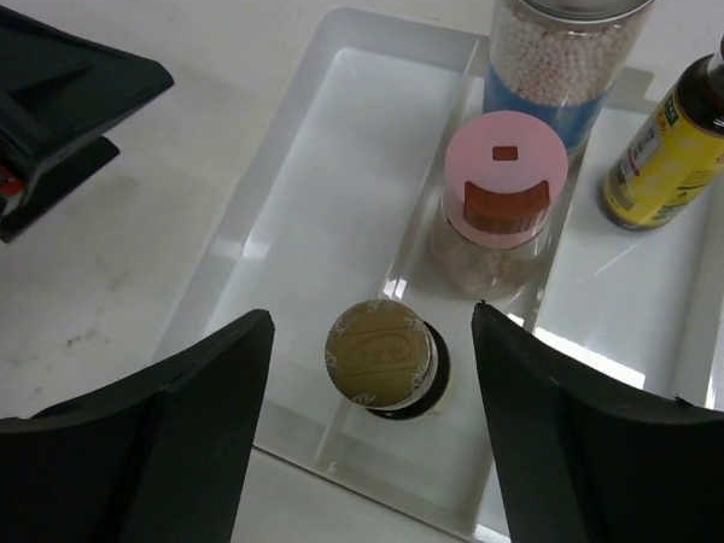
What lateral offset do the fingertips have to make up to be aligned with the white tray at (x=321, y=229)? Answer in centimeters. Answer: Left by 3.5 centimeters
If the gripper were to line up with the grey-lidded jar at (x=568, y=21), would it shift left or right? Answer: Right
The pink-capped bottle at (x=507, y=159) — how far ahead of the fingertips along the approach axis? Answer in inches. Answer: About 2.5 inches
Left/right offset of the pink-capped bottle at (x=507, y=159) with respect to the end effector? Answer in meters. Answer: Right by 0.051 meters
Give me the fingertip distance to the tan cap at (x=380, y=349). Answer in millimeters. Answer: About 34 millimeters
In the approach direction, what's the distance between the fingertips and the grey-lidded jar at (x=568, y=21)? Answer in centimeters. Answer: About 8.3 centimeters
